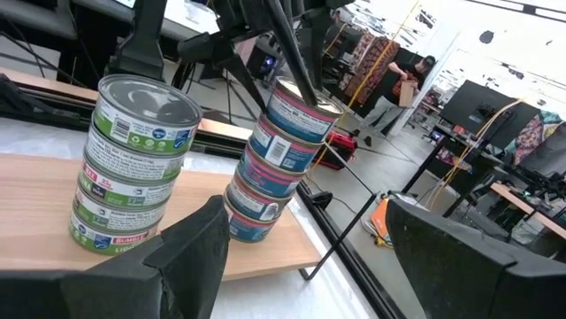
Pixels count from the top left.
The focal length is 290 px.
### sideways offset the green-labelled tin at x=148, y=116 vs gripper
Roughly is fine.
The off-center distance of the green-labelled tin at x=148, y=116 from the gripper centerline is 12 cm to the left.

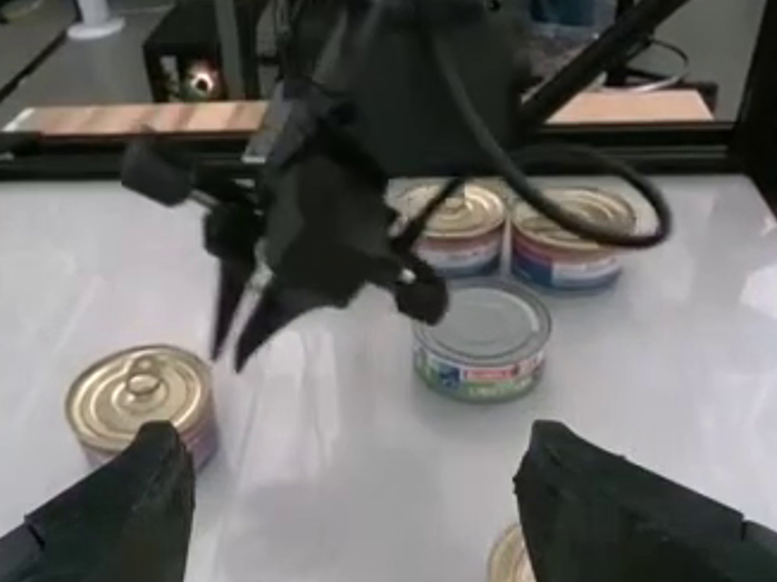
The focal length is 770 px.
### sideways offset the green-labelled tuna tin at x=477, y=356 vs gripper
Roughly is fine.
The off-center distance of the green-labelled tuna tin at x=477, y=356 from the gripper centerline is 11 cm to the right.

